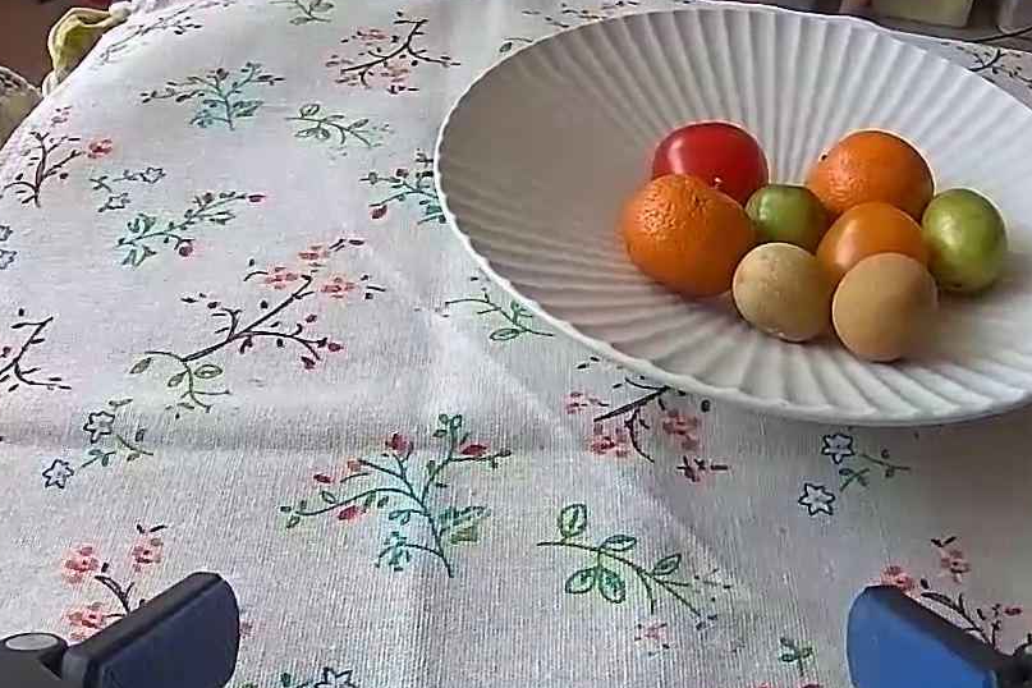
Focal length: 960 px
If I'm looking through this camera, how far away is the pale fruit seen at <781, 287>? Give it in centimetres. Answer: ~23.9 centimetres
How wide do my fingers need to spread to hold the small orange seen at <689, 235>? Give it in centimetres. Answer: ~3.4 centimetres
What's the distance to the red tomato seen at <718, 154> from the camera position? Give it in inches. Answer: ~11.1 inches
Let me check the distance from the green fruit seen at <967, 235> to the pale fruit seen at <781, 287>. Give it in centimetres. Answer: ~6.1 centimetres
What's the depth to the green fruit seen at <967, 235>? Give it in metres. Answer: ~0.249 metres
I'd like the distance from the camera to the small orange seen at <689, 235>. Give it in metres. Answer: ~0.248 metres
